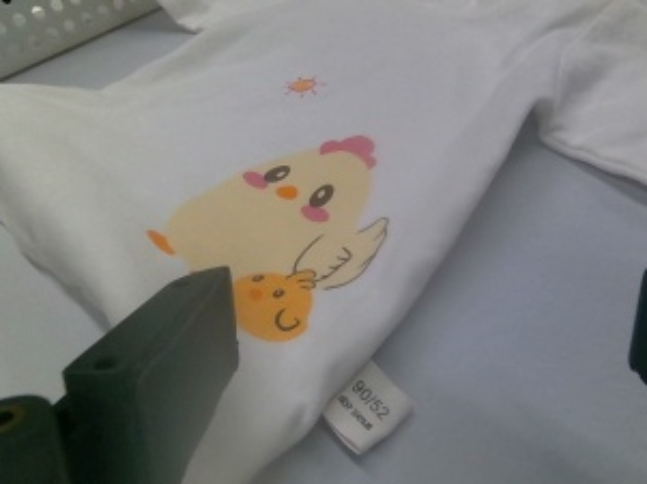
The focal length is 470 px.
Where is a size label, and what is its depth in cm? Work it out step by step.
Position in the image: (368, 407)
Edges: (339, 438), (393, 383)
Apparent size = √((393 − 339)² + (438 − 383)²) = 77 px
Actual size ≈ 2.3 cm
Depth = focal length × actual size / apparent size = 470 × 2.3 / 77 = 14.0 cm
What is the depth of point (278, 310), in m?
0.164
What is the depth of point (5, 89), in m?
0.232
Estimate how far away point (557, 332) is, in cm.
15.2
